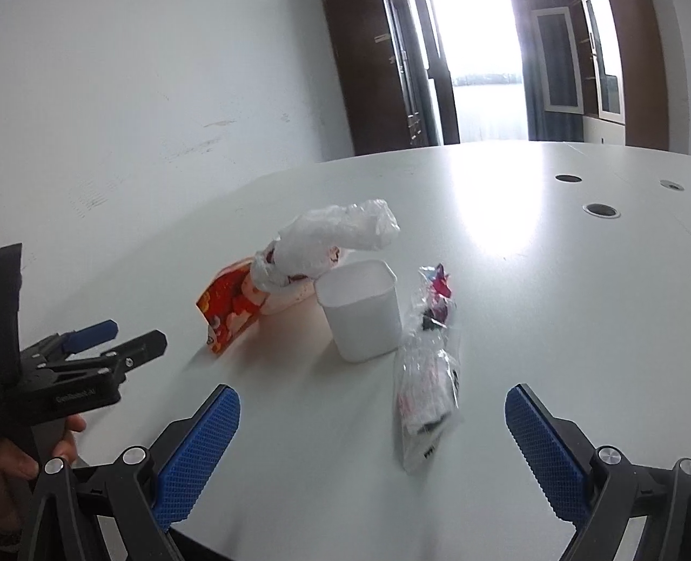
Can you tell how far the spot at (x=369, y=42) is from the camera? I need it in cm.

Around 191.5 cm

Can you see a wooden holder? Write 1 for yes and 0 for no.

0

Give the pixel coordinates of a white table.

(x=591, y=333)

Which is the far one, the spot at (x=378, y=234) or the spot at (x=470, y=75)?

The spot at (x=470, y=75)

